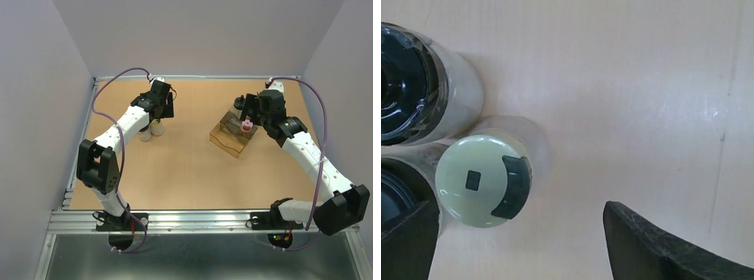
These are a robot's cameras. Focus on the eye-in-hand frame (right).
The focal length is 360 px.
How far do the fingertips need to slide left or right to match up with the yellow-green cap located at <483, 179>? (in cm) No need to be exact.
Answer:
2 cm left
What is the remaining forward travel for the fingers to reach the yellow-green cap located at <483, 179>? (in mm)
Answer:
24 mm
